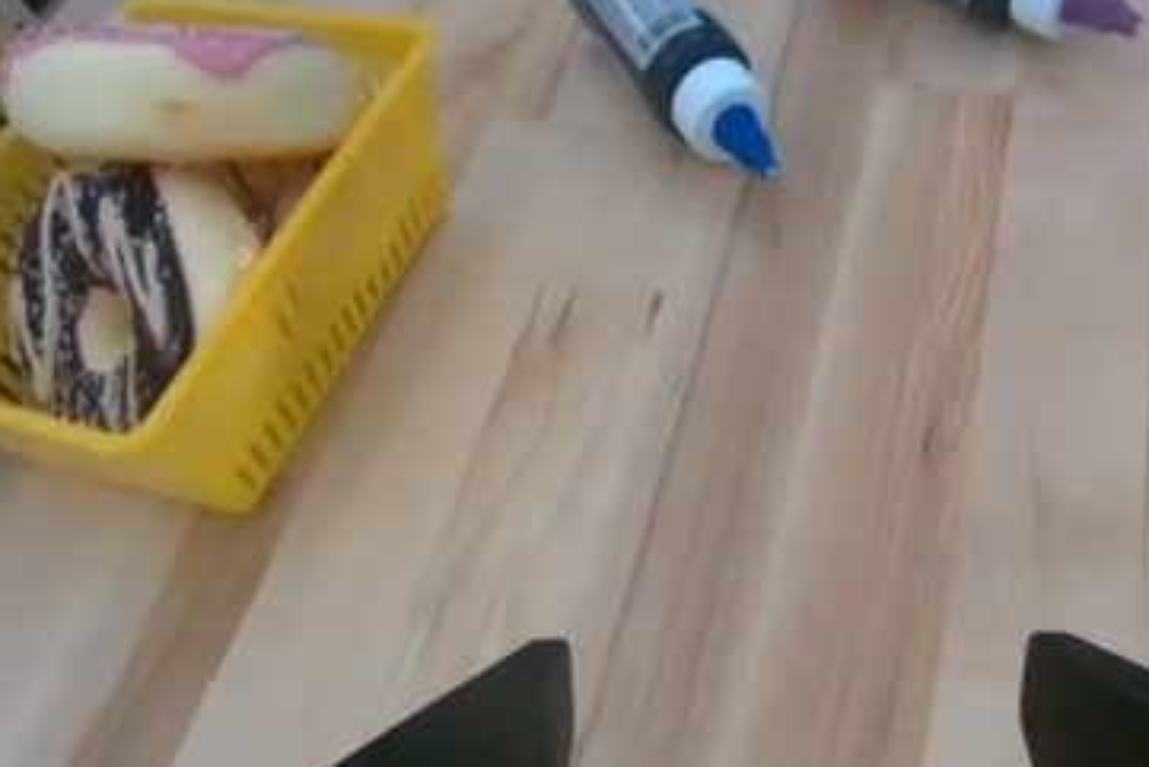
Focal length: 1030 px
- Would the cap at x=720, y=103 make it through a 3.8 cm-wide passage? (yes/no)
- Yes
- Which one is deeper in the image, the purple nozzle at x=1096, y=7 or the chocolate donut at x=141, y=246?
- The purple nozzle
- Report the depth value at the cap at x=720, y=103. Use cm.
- Approx. 31.1 cm
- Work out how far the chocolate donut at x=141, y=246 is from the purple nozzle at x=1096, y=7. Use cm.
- Approx. 28.6 cm
